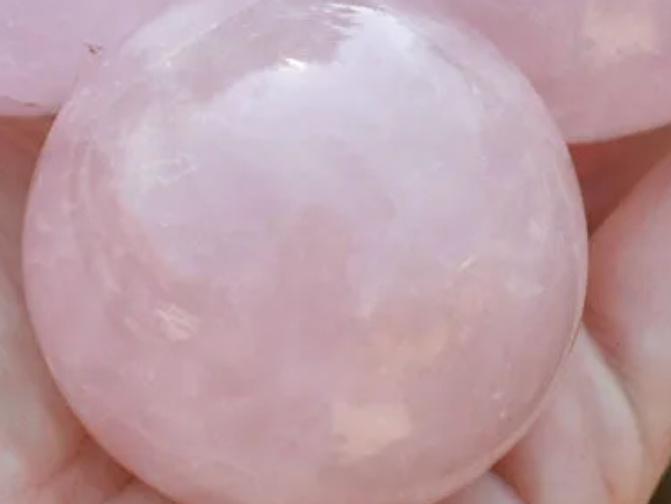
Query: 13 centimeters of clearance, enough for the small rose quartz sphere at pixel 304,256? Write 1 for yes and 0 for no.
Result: 1
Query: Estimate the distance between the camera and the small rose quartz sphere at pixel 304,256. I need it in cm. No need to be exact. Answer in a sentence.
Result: Relative to the camera, the small rose quartz sphere at pixel 304,256 sits at a depth of 25 centimeters.
